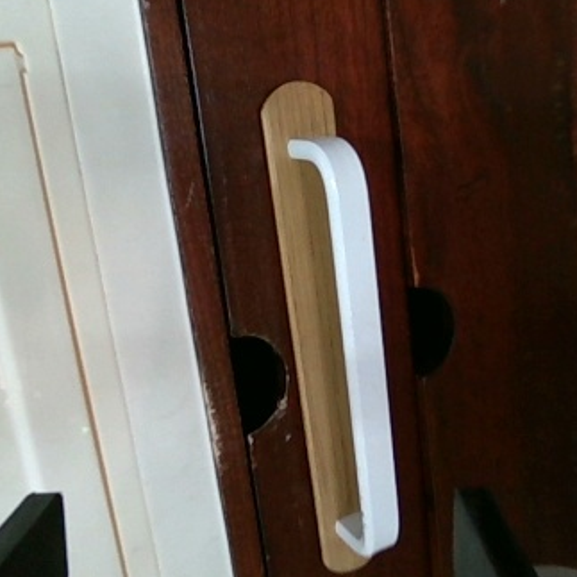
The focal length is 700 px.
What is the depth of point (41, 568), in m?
0.134
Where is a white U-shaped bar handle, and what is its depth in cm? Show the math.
Pixel: (356, 347)
Edges: (324, 138), (376, 552)
Size in pixels = √((376 - 324)² + (552 - 138)²) = 417 px
Real size ≈ 16.3 cm
Distance = focal length · real size / size in pixels = 700 · 16.3 / 417 = 27.4 cm
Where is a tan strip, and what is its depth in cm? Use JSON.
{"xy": [302, 256], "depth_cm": 26.4}
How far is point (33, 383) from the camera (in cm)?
23.3
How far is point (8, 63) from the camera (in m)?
0.213
